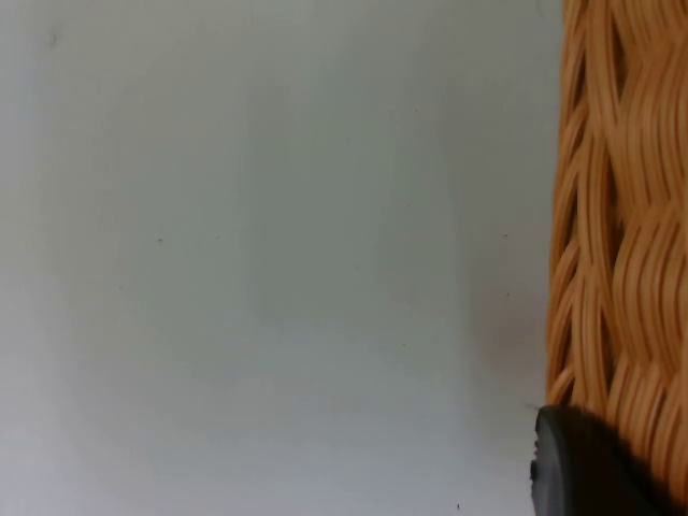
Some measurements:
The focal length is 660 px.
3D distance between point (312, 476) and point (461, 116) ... 15.1 centimeters.
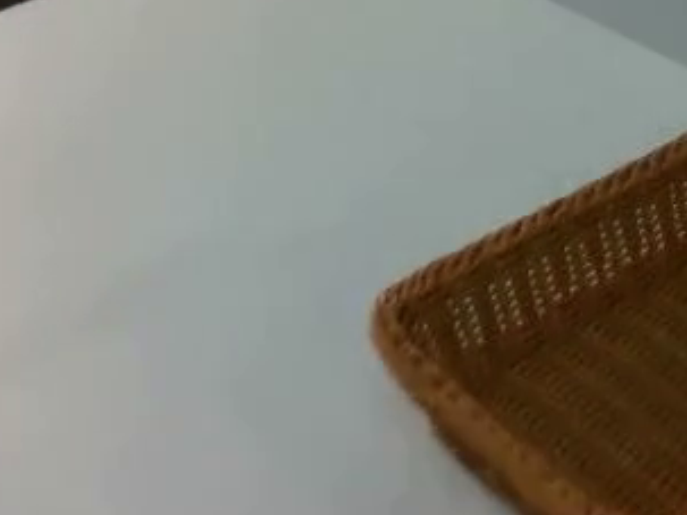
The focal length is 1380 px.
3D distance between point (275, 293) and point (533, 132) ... 20.5 centimeters.
